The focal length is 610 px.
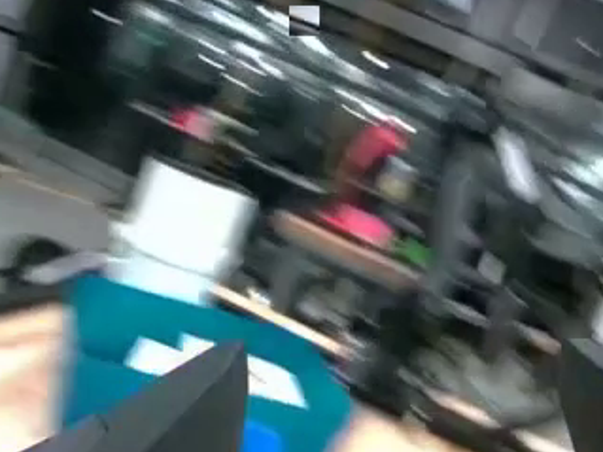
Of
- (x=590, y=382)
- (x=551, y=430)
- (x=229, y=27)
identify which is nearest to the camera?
(x=590, y=382)

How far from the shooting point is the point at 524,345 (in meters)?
0.50

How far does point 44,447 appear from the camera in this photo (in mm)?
68

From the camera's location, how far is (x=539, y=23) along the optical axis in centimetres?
376.2

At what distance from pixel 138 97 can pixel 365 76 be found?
5.434 ft

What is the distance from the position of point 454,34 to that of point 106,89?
8.173 feet

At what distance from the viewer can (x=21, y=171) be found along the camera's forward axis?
4.39m

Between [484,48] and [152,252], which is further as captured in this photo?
[484,48]

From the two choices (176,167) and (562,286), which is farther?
(176,167)

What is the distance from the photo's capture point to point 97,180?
4.63 metres

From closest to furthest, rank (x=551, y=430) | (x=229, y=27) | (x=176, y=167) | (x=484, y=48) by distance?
(x=176, y=167) → (x=551, y=430) → (x=484, y=48) → (x=229, y=27)

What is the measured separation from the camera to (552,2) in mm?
3707

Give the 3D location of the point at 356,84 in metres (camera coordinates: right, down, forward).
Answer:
(0.375, -0.939, 4.121)

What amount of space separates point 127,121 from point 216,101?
0.70 meters

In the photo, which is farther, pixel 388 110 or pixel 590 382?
pixel 388 110

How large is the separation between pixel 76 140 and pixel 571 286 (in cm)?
465.7

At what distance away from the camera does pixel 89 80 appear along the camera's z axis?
4.64 meters

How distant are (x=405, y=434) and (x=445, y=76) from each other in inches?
139.73

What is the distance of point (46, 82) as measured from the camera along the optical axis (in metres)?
4.72

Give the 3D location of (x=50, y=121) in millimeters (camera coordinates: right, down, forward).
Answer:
(-1843, -761, 4739)

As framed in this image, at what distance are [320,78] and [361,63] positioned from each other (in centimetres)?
29.8

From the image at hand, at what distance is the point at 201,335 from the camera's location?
0.66 meters

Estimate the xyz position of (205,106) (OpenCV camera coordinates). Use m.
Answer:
(-0.665, -0.832, 4.442)
